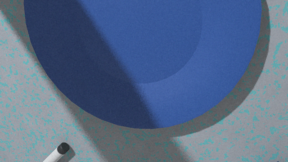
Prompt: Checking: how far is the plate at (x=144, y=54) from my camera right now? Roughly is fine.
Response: 265 millimetres

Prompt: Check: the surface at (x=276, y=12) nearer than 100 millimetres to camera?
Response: no

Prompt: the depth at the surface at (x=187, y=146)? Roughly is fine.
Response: 305 millimetres

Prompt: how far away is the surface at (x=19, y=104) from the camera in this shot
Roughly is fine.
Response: 331 millimetres

